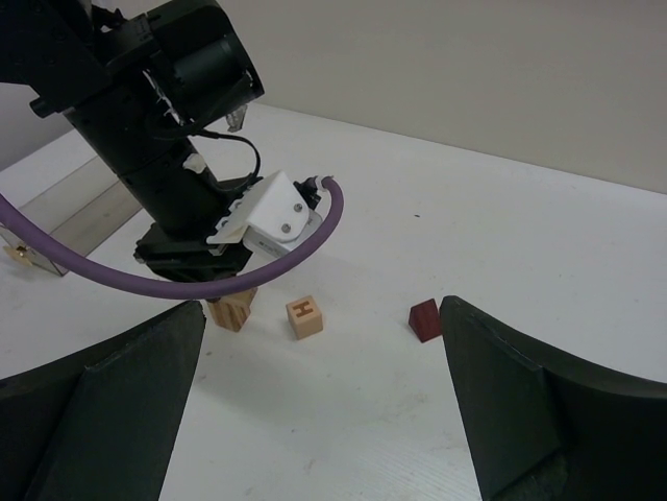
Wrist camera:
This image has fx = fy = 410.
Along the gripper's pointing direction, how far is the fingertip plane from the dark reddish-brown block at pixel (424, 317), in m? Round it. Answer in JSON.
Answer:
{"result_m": 0.14}
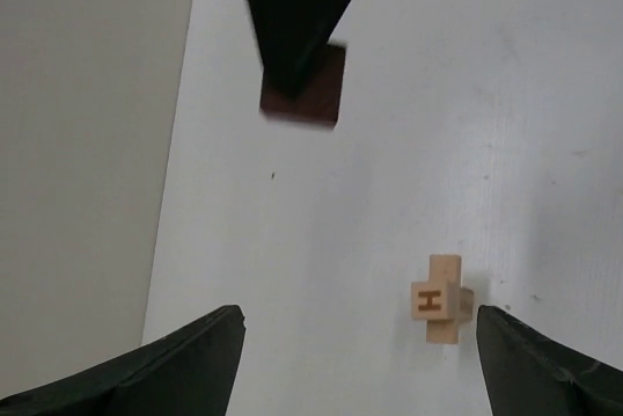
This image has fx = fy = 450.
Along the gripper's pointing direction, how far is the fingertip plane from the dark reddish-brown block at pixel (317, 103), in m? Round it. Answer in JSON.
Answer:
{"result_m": 0.07}
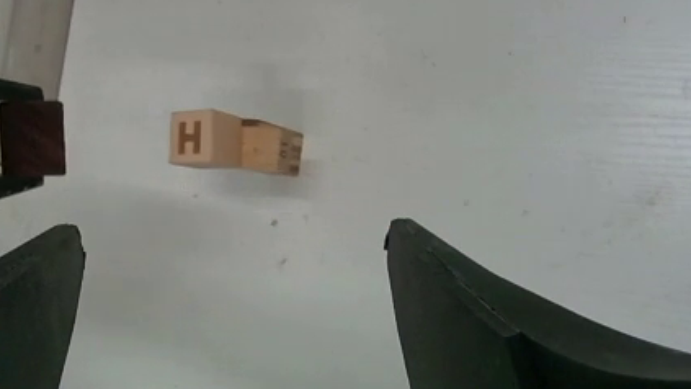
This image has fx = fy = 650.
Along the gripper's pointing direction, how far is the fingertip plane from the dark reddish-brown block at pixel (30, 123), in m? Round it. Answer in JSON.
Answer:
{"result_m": 0.09}
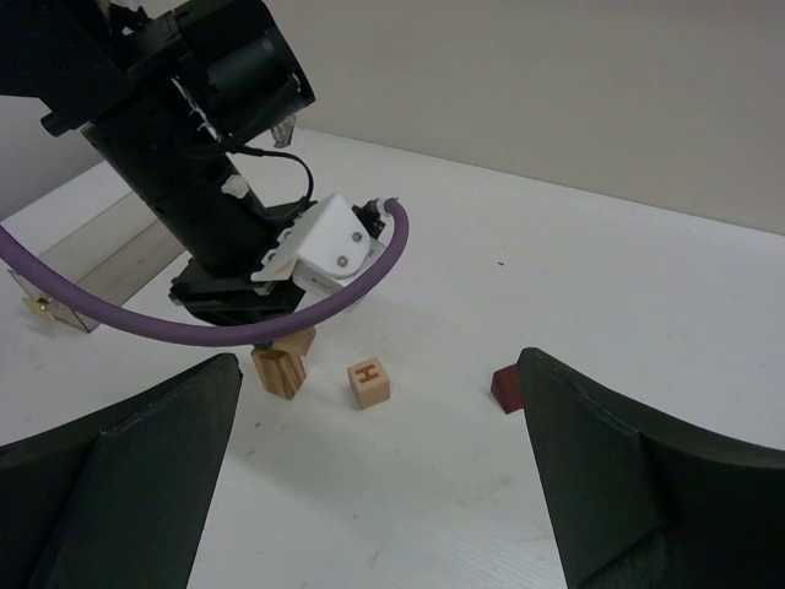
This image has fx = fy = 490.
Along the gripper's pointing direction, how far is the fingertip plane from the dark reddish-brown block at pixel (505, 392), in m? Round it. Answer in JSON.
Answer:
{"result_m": 0.13}
